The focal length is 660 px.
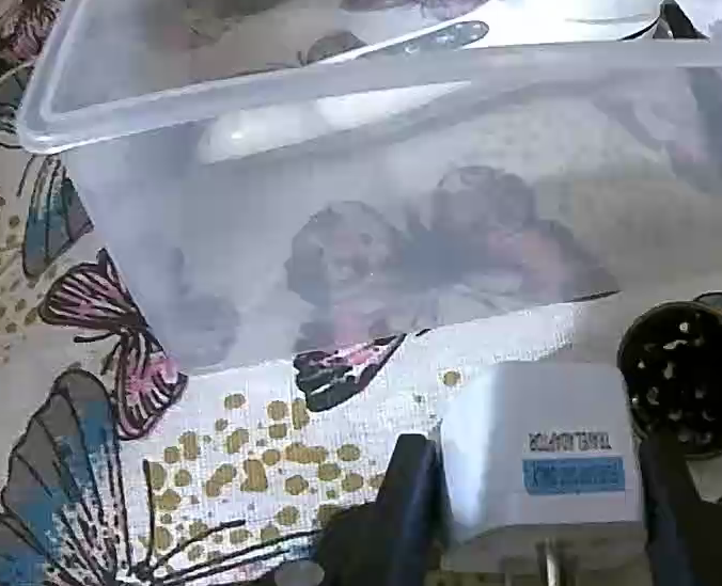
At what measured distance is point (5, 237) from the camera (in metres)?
0.171

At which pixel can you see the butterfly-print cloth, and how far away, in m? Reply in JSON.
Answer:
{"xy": [38, 539], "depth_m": 0.122}

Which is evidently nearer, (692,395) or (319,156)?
(319,156)

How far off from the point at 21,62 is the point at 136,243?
0.160 m

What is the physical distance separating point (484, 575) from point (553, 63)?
0.092 m

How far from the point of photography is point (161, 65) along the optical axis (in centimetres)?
21.0

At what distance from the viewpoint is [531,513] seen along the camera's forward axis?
0.293ft

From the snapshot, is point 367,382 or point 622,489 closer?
point 622,489

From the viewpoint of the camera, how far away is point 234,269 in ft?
0.386

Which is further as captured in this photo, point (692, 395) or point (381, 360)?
point (381, 360)

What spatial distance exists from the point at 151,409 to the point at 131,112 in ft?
0.242

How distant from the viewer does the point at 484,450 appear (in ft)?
0.318

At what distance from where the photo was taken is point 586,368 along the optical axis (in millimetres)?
102

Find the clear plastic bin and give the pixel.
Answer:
(540, 198)

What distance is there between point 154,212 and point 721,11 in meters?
0.266

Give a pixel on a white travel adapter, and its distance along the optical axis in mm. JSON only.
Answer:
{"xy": [540, 470], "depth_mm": 93}

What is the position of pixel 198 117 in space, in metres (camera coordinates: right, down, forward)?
(-0.023, -0.024, 0.087)

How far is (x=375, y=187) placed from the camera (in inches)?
4.19

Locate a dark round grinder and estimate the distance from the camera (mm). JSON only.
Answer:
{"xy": [687, 376], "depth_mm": 123}

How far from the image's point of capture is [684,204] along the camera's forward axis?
4.93 inches

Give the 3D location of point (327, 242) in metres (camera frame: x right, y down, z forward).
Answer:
(-0.006, -0.009, 0.116)
